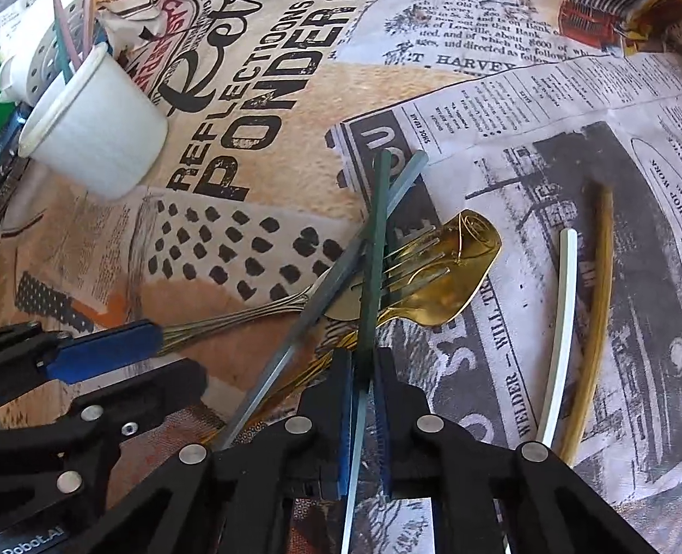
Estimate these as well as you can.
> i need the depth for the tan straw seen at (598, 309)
~10 centimetres
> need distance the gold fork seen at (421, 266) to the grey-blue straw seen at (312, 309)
~5 centimetres
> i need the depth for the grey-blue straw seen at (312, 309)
~14 centimetres
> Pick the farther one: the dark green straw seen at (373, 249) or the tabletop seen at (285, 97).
the tabletop
